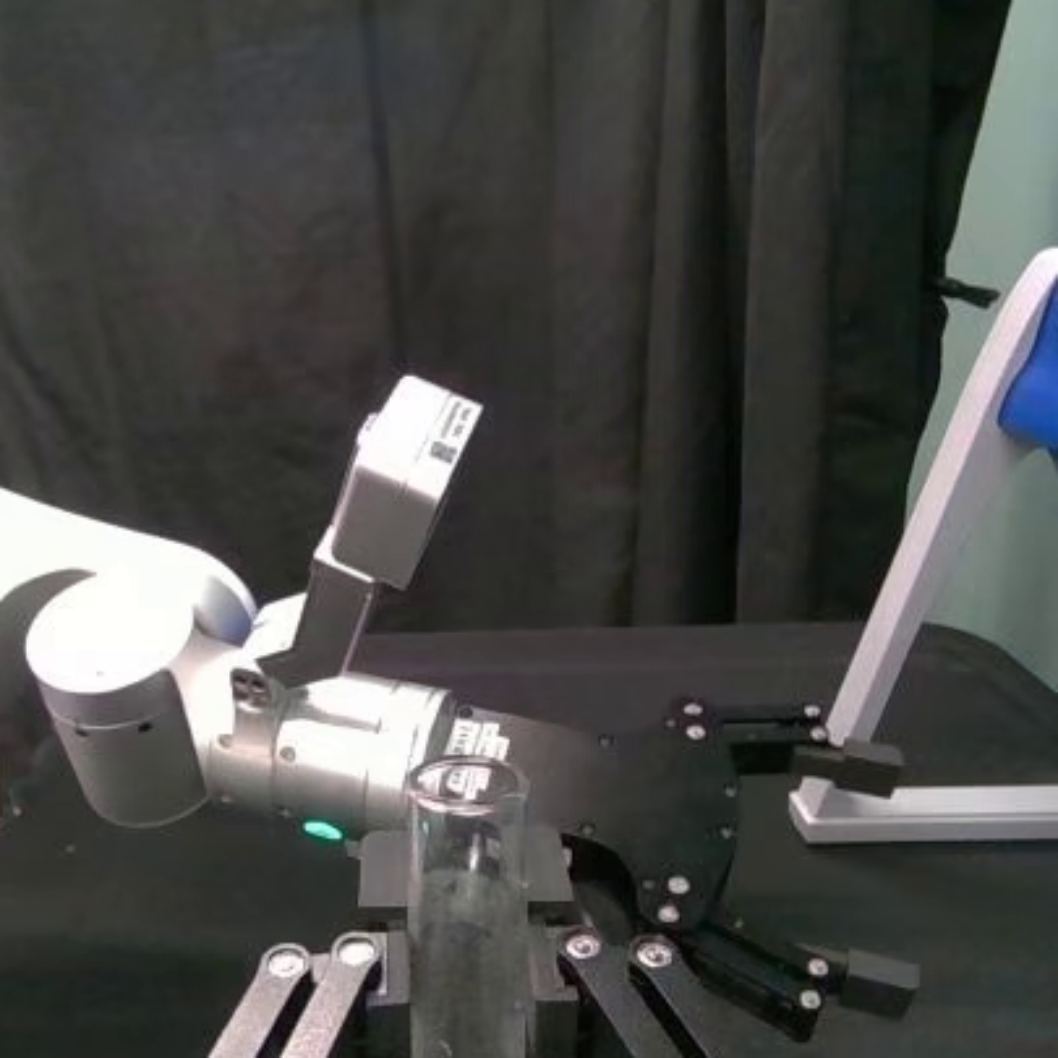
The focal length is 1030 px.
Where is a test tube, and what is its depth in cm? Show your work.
Location: (468, 899)
Endpoints: (408, 915), (526, 913)
Size in pixels = √((526 - 408)² + (915 - 913)²) = 118 px
Physical size ≈ 1.6 cm
Distance from the camera = focal length × physical size / size in pixels = 1030 × 1.6 / 118 = 14.0 cm
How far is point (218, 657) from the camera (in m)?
0.36
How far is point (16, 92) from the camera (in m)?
1.21
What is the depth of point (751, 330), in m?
0.81
